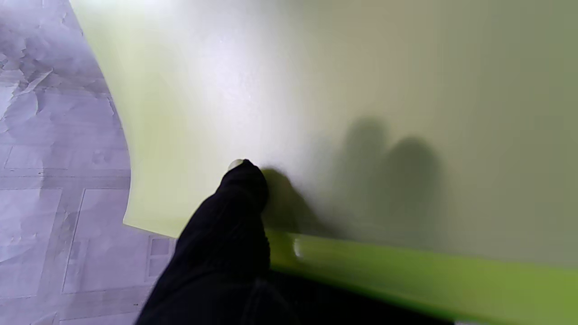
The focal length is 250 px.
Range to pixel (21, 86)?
The depth is 24.6 inches.
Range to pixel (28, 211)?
The depth is 19.9 inches.
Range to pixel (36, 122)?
The depth is 23.3 inches.
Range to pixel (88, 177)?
The depth is 22.3 inches.
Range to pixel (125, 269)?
The depth is 20.3 inches.
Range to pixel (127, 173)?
The depth is 23.6 inches.
